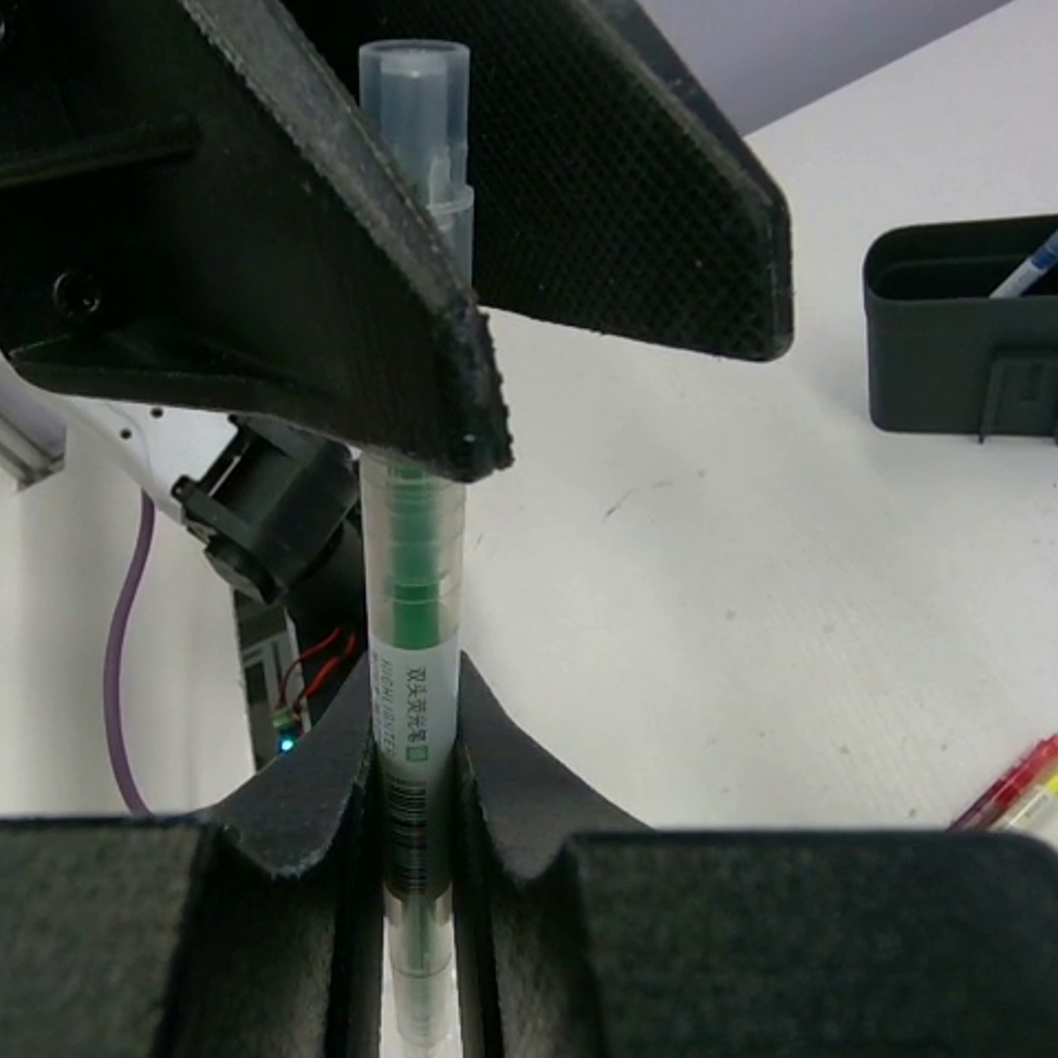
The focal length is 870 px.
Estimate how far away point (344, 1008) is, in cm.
7.5
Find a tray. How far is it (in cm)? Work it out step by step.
Location: (984, 247)
Endpoints: (989, 221), (989, 437)
Apparent size = 437 - 221 = 216 px
Physical size ≈ 10.4 cm
Distance from the camera = focal length * physical size / apparent size = 870 * 10.4 / 216 = 41.9 cm
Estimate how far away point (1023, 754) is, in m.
0.364
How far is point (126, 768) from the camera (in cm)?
53.4
